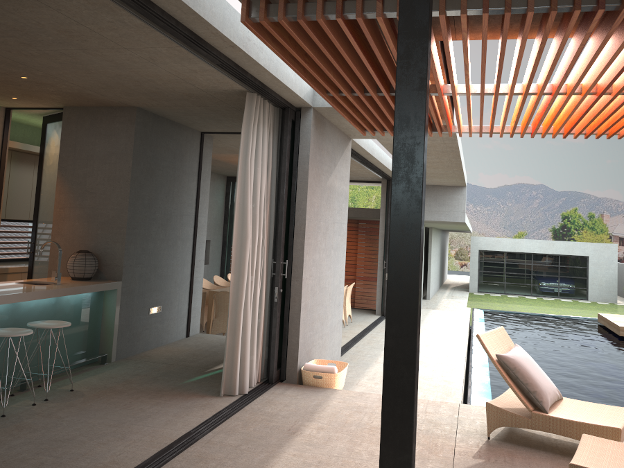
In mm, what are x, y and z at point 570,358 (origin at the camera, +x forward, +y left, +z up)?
(10599, -4409, -2112)

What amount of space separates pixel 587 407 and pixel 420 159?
3855 millimetres

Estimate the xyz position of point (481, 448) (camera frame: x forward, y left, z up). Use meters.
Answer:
(4.94, -1.32, -1.66)

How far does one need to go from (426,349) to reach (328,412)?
541cm

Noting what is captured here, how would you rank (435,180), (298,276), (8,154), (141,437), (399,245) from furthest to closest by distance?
(435,180)
(8,154)
(298,276)
(141,437)
(399,245)

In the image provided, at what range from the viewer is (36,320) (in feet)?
20.1

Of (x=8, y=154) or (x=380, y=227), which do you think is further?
(x=380, y=227)

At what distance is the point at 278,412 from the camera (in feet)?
18.5

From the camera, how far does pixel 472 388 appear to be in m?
8.15

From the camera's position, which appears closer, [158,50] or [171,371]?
[158,50]

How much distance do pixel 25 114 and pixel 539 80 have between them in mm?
6657

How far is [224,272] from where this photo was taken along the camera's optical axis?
1657 cm

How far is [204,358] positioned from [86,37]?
428 cm

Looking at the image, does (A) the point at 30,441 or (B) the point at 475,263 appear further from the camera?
(B) the point at 475,263

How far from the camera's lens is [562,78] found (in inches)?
165

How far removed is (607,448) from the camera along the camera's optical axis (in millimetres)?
4215

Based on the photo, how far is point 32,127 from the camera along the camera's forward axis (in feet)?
30.5

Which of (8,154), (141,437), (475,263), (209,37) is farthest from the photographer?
(475,263)

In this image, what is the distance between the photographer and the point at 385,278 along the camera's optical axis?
1466 cm

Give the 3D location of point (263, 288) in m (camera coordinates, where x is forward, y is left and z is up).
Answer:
(6.49, 0.50, -0.56)

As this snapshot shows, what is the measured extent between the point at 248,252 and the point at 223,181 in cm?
1064

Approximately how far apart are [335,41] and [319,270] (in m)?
4.02

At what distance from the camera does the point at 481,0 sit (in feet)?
10.2
